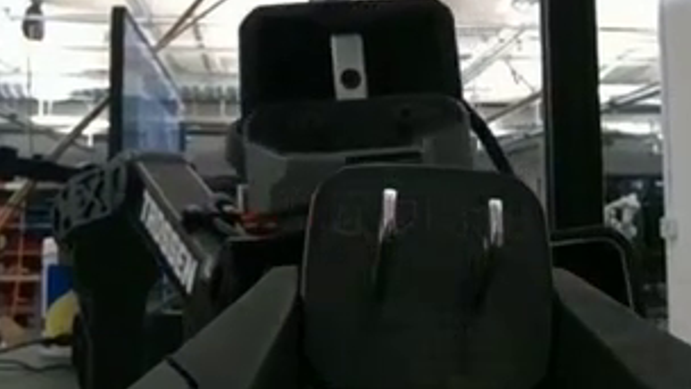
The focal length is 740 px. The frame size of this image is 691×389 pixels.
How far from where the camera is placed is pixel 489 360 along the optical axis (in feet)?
0.292

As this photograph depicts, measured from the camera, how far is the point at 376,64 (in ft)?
0.655

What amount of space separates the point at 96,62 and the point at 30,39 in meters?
0.414

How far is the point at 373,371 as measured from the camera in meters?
0.089

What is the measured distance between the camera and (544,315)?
91 millimetres

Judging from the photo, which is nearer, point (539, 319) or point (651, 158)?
point (539, 319)

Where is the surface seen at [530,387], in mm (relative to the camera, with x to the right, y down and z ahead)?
(22, 23, 88)

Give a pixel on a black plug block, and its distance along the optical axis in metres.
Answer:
(426,292), 0.092 metres

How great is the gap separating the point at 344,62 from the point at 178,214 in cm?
21.3

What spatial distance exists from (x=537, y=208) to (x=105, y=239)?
452mm

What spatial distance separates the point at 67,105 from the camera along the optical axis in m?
4.794

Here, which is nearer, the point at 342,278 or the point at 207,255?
the point at 342,278

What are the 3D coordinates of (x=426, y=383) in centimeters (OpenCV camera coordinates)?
(1.0, 2.3, 8.9)

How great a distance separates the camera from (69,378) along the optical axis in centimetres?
115.5

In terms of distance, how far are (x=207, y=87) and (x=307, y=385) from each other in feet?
14.751

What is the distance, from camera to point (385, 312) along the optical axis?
3.60 inches

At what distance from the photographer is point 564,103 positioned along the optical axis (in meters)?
0.581
